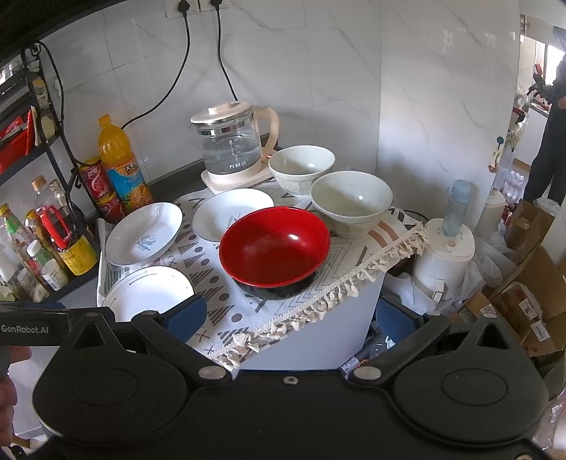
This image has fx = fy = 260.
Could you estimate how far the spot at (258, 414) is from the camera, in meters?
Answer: 0.044 meters.
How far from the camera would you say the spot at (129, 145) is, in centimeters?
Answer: 50.7 centimeters.
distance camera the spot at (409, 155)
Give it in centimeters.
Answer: 103.1 centimeters.
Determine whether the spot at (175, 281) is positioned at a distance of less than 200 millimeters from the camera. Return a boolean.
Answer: False
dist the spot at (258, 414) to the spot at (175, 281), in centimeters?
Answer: 42.1 centimeters.
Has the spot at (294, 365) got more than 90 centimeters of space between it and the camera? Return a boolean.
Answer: False
